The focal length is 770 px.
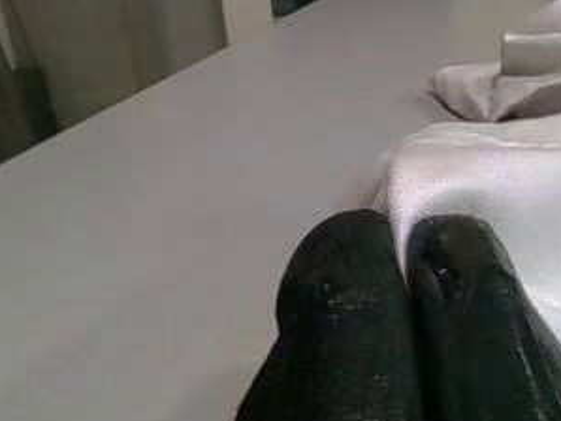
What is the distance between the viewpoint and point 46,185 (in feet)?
1.257

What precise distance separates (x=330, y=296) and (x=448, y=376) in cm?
1.3

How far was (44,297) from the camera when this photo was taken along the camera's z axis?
280mm

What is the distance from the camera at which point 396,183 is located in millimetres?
100

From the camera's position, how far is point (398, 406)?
62 mm

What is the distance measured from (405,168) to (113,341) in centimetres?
16.7

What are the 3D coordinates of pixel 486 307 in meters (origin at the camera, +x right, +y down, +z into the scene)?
(0.019, 0.009, 0.071)

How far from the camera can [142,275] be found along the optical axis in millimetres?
284

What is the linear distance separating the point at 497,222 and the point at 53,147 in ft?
1.204

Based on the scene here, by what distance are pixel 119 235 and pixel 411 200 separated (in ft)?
0.770

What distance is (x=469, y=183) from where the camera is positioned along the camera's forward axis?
0.105 meters

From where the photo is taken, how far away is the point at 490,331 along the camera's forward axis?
6.8 cm

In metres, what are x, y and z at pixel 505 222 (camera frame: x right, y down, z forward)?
(0.032, 0.002, 0.106)

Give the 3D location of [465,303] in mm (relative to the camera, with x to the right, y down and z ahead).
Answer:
(18, 9, 73)

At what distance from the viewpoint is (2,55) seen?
118.3 cm

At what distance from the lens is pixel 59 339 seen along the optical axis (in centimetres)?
25.4

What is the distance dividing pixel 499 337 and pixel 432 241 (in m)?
0.021
